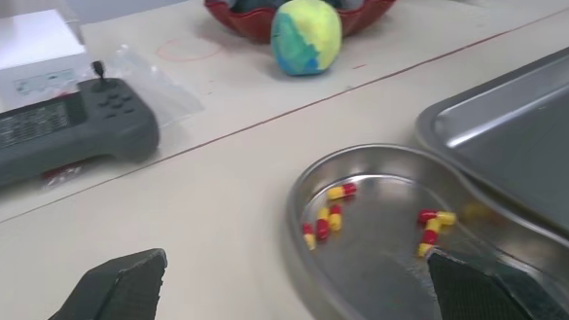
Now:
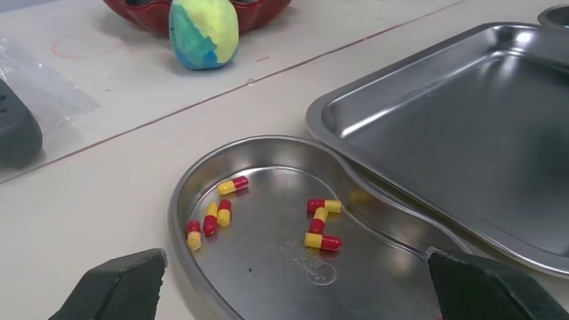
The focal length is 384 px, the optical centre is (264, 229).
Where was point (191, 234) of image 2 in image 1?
[305, 236]
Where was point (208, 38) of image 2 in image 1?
[311, 45]
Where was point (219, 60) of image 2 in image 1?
[319, 67]
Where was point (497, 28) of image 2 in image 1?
out of view
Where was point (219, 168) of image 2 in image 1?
[328, 174]
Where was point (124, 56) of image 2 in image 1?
[223, 61]
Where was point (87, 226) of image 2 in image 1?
[203, 221]
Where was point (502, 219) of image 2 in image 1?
out of view
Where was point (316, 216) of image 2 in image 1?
[429, 227]
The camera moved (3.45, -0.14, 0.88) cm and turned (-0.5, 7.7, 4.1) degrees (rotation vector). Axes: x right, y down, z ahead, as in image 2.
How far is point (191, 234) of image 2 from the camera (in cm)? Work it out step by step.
Match in image 1: (305, 236)
Lens distortion: small
Without the rotation = (305, 236) rotated by (0.5, -7.7, -4.1) degrees = (254, 232)
Disparity in x = 254 - 191 = 63 px
Pixels from centre = 254 - 264 = -10 px
Depth = (focal length × move right - pixels from centre × move ahead) / disparity = (384 × 3.45 - (-10) × 0.88) / 63 = (1324.8 - (-8.8)) / 63 = 1333.6 / 63 = 21.2 cm
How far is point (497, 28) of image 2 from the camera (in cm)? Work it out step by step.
Match in image 1: out of view, so can't triangulate
Depth by eye ≈ 37.7 cm
